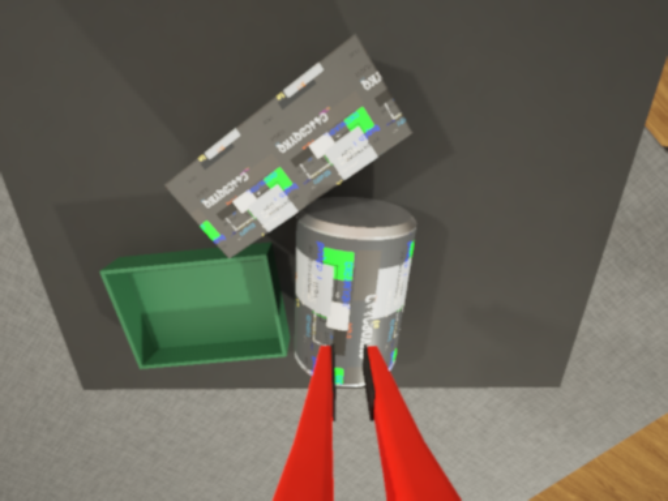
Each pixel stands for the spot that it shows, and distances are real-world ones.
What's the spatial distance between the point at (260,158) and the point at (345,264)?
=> 7 cm.
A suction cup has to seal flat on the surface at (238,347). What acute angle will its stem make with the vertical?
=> 89 deg.
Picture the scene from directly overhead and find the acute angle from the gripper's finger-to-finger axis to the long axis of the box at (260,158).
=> 35 deg.
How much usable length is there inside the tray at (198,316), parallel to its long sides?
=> 11 cm.
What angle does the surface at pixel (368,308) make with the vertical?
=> 76 deg.
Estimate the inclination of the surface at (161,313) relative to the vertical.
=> 90 deg.
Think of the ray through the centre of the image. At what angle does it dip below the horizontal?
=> 67 deg.
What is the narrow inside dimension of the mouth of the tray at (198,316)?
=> 8 cm.
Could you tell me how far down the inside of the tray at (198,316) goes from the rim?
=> 2 cm.
